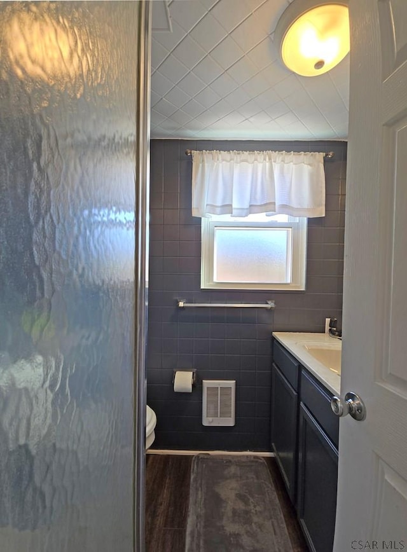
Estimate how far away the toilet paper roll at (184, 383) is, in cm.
185.8
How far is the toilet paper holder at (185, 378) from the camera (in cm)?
195.2
